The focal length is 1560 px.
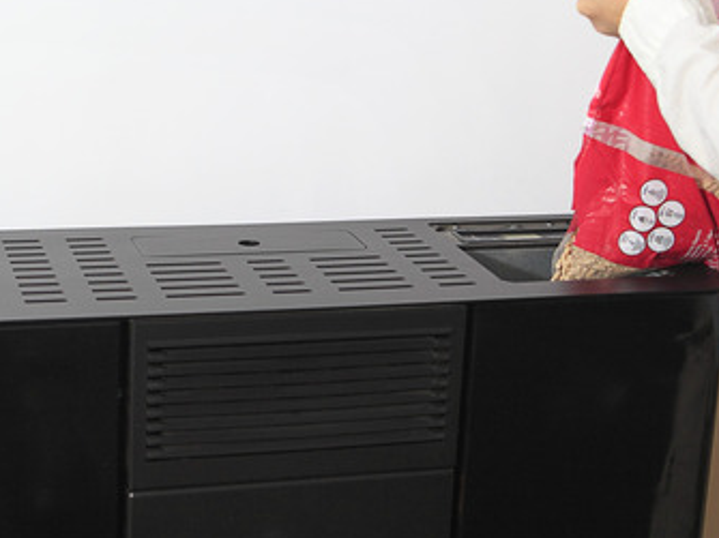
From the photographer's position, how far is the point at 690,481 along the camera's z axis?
1.50 m

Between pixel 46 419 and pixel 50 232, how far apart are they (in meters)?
0.31

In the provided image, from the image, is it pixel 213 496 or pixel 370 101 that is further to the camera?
pixel 370 101

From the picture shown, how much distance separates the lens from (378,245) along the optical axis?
1.57 metres

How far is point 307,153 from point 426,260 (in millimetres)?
247

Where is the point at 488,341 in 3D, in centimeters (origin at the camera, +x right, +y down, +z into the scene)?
(12, 7, 139)

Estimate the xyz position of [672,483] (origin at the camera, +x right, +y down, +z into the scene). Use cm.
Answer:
(30, 21, 149)

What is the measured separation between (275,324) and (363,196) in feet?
1.40

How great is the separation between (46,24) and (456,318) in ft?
1.73

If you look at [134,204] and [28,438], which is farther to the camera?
[134,204]

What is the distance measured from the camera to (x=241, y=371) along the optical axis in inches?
52.4

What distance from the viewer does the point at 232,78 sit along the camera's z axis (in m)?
1.65

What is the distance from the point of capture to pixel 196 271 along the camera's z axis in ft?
4.75

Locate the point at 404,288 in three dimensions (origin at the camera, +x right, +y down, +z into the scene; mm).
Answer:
(41, 18, 1408)

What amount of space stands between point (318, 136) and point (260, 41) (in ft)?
0.40

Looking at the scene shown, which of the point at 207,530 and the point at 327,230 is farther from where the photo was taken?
the point at 327,230

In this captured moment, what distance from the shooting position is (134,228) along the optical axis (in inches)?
63.2

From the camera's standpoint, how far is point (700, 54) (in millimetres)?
1253

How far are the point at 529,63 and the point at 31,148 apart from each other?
55cm

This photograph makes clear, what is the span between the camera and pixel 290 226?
1637 millimetres

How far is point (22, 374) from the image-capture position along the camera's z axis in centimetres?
128
